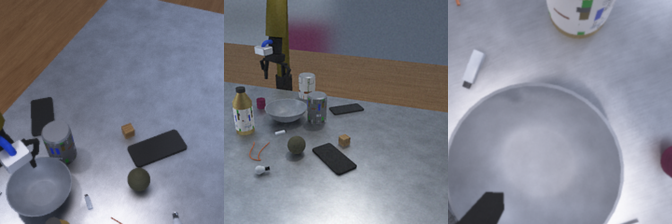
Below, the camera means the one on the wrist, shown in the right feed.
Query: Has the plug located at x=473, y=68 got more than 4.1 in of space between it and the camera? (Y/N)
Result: Y
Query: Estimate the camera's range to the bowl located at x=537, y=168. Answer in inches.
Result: 10.1 in
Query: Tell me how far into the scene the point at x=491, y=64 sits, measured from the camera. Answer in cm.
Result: 25.9 cm
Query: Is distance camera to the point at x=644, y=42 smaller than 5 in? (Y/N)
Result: N
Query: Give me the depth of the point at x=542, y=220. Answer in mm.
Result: 247 mm
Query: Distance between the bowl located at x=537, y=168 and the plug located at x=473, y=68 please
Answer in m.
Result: 0.124 m
